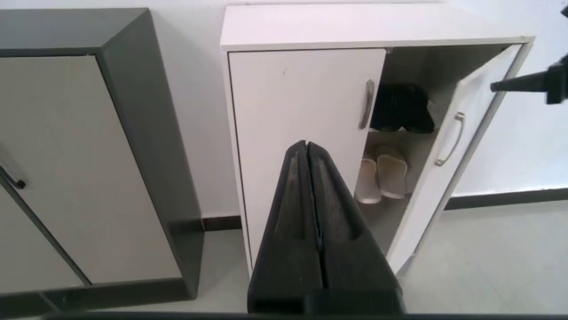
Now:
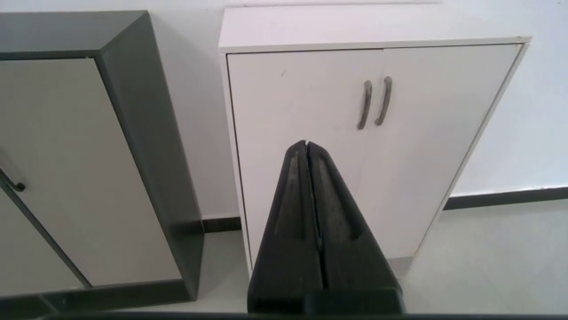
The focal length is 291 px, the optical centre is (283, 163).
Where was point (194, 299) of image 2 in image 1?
[194, 297]
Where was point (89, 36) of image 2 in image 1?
[90, 33]
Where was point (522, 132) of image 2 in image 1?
[523, 132]
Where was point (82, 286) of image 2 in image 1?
[82, 284]
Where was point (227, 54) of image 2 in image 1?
[229, 52]
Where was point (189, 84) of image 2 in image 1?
[190, 83]
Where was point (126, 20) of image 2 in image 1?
[127, 18]
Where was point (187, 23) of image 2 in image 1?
[188, 21]
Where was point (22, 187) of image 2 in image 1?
[23, 184]
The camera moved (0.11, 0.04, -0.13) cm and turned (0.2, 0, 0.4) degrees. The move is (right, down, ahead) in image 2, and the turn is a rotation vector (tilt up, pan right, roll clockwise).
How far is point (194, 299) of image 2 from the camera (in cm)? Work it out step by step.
In image 1: (194, 297)
Lens distortion: small
With the camera's turn undone = (194, 297) rotated by (-0.2, 0, -0.4) degrees = (195, 299)
Disparity in x = 195 - 194 = 1 px, too small to triangulate
Depth ≈ 83.2 cm
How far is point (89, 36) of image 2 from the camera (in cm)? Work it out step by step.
In image 1: (90, 33)
Lens distortion: small
With the camera's turn undone = (90, 33) rotated by (-0.2, 0, -0.4) degrees = (89, 36)
Disparity in x = 89 - 89 = 0 px, too small to triangulate
Depth ≈ 43.8 cm
